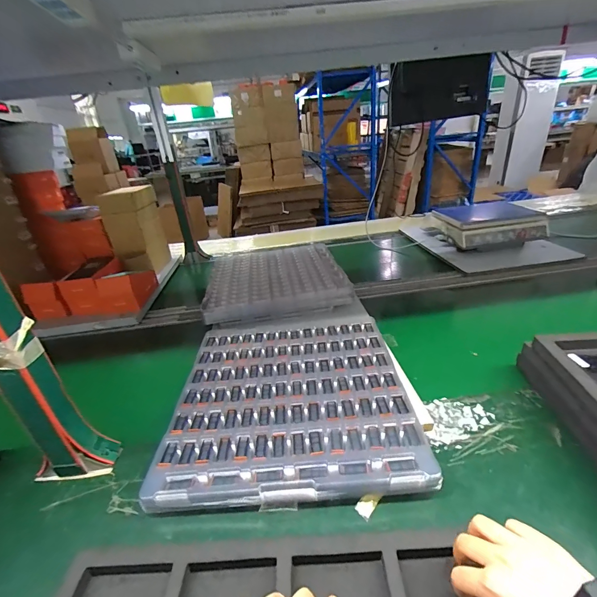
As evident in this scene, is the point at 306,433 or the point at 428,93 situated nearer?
the point at 306,433

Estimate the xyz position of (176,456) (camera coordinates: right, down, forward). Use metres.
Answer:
(-0.179, 0.234, 0.473)

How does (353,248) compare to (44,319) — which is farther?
(353,248)

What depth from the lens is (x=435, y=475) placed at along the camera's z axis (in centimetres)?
41.0

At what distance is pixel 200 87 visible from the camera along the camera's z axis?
114.4 centimetres

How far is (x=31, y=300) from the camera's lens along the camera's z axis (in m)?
0.88

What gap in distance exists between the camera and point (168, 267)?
1.35m

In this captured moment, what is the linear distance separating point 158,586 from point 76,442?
9.77 inches

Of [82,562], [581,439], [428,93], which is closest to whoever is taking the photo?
[82,562]

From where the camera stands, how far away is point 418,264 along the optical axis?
128.5 centimetres

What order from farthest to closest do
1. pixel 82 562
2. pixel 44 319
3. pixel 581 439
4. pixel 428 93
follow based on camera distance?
1. pixel 428 93
2. pixel 44 319
3. pixel 581 439
4. pixel 82 562

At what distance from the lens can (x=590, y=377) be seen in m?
0.46

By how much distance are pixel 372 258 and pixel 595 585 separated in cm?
125.4

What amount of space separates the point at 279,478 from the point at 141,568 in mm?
177

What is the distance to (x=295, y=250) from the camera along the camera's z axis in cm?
110.7

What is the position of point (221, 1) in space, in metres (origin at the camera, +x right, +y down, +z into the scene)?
(-0.201, -0.774, 0.835)

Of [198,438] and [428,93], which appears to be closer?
[198,438]

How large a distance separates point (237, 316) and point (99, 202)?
2.155ft

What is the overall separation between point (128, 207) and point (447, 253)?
3.597 feet

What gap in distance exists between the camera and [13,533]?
42.9 centimetres

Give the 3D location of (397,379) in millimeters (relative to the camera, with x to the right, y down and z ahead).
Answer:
(175, 142, 565)

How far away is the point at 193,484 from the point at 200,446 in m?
0.06

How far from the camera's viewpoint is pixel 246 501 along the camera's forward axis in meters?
0.42
